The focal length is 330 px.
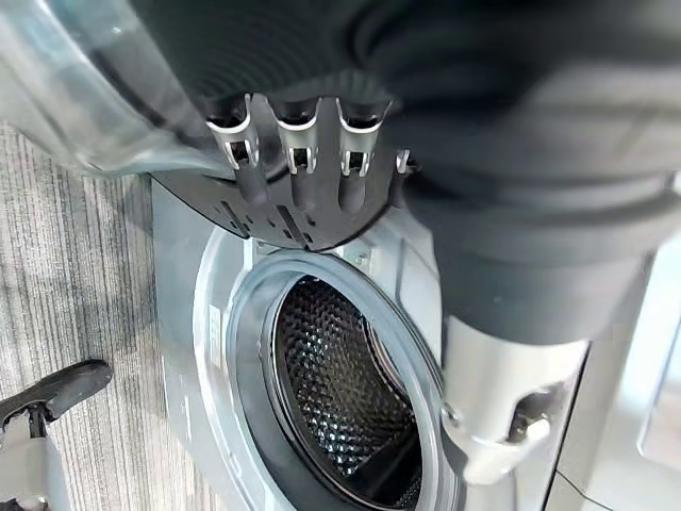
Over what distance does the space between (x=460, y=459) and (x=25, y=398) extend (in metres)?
0.667

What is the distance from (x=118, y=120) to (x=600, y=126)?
248 mm

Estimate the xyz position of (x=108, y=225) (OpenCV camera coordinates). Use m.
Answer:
(-0.403, -0.083, 0.564)

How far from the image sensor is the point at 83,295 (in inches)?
22.05

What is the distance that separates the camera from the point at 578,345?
79 mm

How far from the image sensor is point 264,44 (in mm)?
65

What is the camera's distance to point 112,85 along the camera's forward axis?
19.7cm

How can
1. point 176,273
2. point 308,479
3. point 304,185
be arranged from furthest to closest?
point 176,273
point 308,479
point 304,185

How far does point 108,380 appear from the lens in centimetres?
60.1

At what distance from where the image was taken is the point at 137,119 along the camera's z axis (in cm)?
20.8

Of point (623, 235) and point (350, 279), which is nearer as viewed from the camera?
point (623, 235)

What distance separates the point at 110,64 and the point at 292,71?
0.628 ft

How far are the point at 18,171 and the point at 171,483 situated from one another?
0.684 meters

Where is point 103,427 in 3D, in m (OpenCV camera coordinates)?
(-0.456, 0.289, 0.624)

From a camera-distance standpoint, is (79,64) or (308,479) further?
(308,479)

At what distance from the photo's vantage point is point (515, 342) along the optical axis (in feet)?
0.268

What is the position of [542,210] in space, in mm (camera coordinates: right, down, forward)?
(36, -12, 61)

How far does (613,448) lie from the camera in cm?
19.2

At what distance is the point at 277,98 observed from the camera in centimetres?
8.0

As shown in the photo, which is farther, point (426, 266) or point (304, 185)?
point (426, 266)

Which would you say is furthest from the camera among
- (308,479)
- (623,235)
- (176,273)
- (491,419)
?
(176,273)

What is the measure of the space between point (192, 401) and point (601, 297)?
68.6cm

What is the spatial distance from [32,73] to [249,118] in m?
0.165
